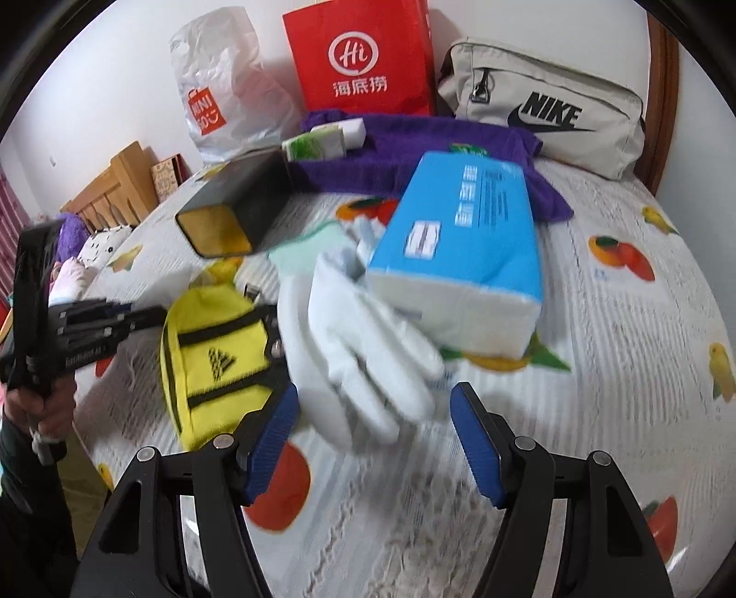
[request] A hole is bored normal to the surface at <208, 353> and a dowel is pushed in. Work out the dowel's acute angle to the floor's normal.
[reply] 21°
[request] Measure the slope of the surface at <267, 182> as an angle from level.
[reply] 89°
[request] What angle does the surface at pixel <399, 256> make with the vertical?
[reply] 83°
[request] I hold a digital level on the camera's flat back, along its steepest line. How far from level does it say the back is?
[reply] 41°
